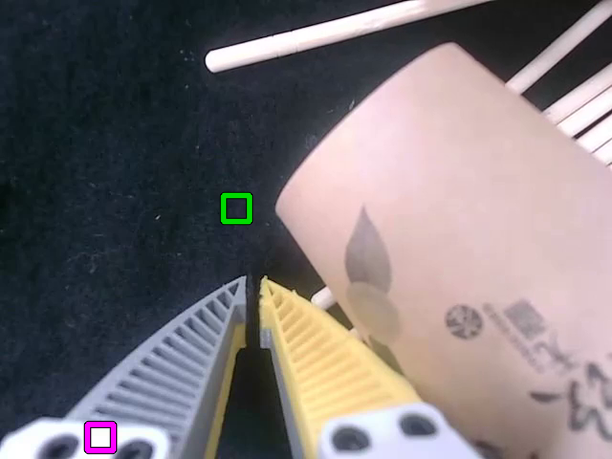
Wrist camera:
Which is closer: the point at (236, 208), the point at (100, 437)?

the point at (100, 437)

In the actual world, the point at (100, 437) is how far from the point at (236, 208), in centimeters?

roughly 7.3 cm

